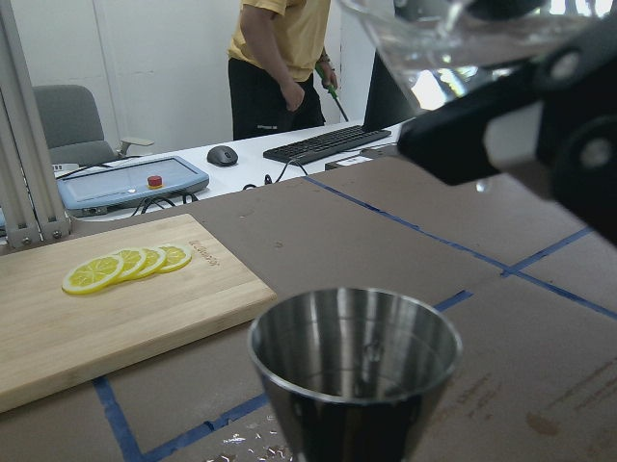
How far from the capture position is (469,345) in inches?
14.55

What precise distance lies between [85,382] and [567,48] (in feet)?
1.21

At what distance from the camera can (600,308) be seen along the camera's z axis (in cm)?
41.3

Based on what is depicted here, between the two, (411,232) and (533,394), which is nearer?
(533,394)

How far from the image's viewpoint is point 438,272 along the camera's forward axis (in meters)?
0.48

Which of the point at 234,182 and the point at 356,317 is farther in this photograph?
the point at 234,182

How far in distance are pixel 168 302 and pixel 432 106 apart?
0.35 metres

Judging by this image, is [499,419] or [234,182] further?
[234,182]

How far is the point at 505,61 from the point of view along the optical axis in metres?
0.09

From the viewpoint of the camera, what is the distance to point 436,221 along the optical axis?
59.6 centimetres

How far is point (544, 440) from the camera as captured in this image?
28.5 cm

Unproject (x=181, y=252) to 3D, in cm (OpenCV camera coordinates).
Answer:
(-13.7, 2.1, 48.1)

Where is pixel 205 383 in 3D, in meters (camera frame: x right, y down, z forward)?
(-0.077, 0.112, 0.335)

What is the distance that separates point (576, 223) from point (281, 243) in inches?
15.17

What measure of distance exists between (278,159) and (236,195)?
1.793 ft

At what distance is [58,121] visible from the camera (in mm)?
1855

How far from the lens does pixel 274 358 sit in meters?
0.12

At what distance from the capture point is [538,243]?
53.4 centimetres

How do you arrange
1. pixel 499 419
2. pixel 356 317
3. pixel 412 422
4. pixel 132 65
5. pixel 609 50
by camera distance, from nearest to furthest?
pixel 609 50
pixel 412 422
pixel 356 317
pixel 499 419
pixel 132 65

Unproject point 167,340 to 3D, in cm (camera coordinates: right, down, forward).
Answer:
(-11.5, 8.7, 36.3)

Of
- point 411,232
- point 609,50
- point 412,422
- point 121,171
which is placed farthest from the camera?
point 121,171

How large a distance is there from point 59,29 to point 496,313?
2366mm

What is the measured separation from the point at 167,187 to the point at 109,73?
64.98 inches
